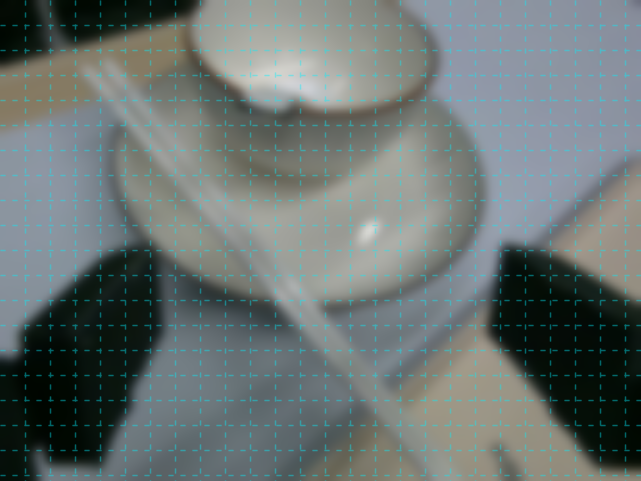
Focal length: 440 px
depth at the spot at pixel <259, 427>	17 cm
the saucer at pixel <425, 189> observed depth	24 cm
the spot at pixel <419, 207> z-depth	23 cm
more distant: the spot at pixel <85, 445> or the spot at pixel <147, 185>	the spot at pixel <147, 185>
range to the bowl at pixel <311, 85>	23 cm
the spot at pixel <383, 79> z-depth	23 cm
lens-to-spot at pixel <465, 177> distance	23 cm
